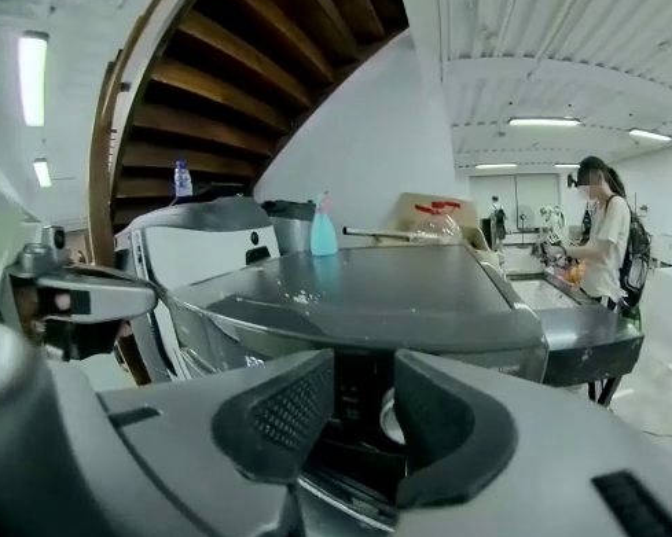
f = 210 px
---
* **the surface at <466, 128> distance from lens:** 10 ft
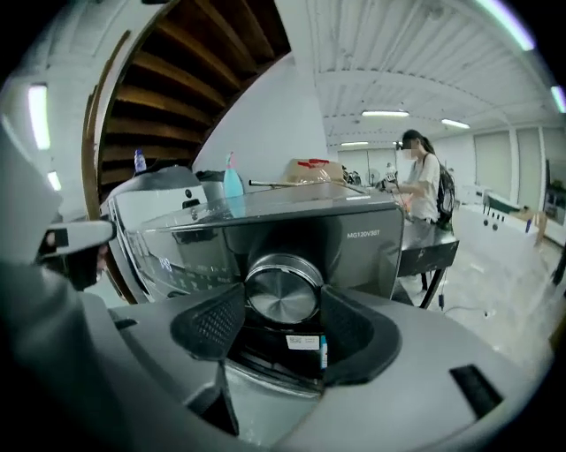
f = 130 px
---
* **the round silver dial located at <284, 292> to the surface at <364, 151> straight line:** 24 ft
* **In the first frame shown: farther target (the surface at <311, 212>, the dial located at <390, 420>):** The surface at <311, 212>
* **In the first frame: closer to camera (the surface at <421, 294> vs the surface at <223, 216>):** The surface at <421, 294>
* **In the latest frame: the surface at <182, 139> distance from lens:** 4 ft
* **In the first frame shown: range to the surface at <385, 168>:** 5 ft
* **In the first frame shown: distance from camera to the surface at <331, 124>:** 5 ft
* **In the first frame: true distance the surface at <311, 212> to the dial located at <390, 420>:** 4 ft
